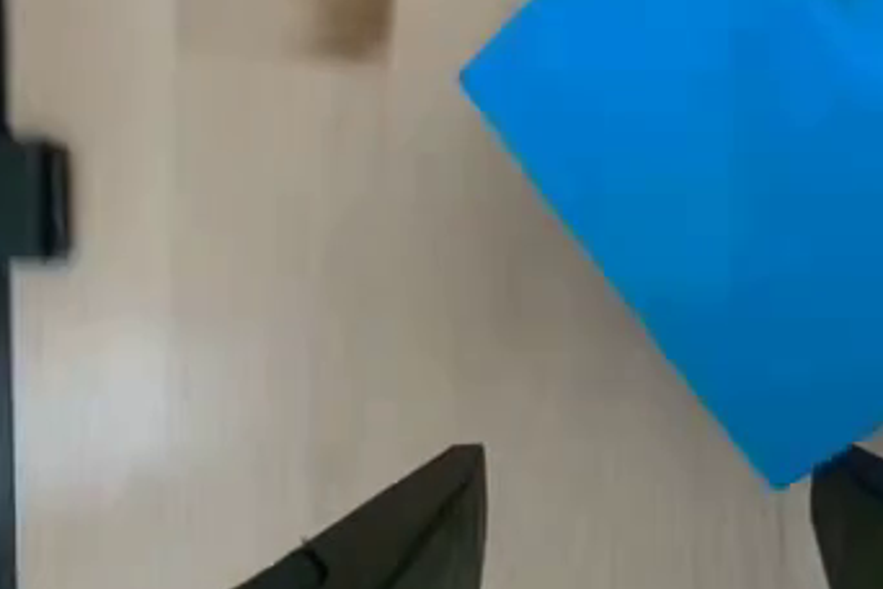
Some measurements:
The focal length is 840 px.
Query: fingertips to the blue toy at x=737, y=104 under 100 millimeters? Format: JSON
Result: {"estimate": true}
